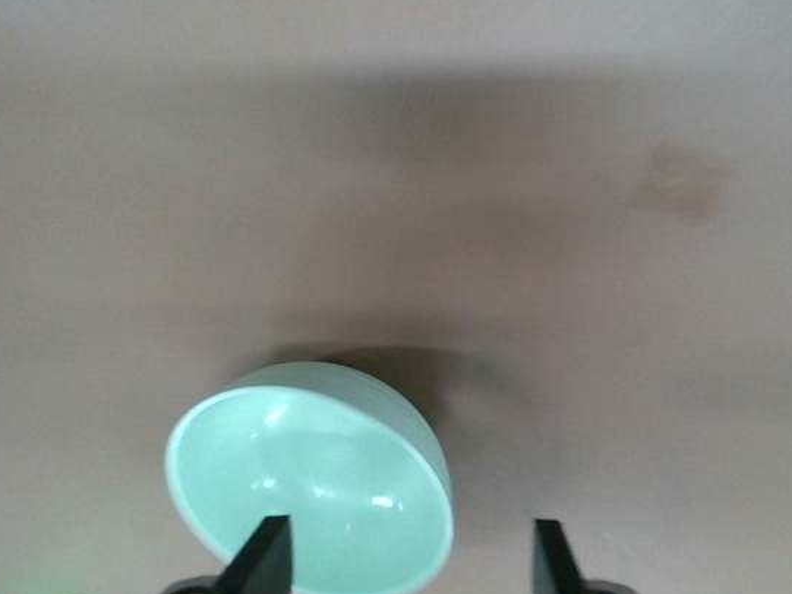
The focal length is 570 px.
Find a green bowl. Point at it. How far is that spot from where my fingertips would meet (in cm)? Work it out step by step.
Where the fingertips would meet: pixel (415, 542), depth ~ 16.4 cm
Green bowl: pixel (311, 442), depth ~ 29.0 cm
Ahead = object depth - fingertip depth = 29.0 - 16.4 = 12.6 cm
Right of the fingertips ~ -6.2 cm
Down from the fingertips ~ -0.5 cm
Straight-line distance = sqrt(ahead**2 + right**2 + down**2) = sqrt(12.6**2 + (-6.2)**2 + (-0.5)**2) = 14.1 cm
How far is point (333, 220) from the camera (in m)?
0.242
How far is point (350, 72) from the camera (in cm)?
21.2
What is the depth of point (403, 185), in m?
0.230
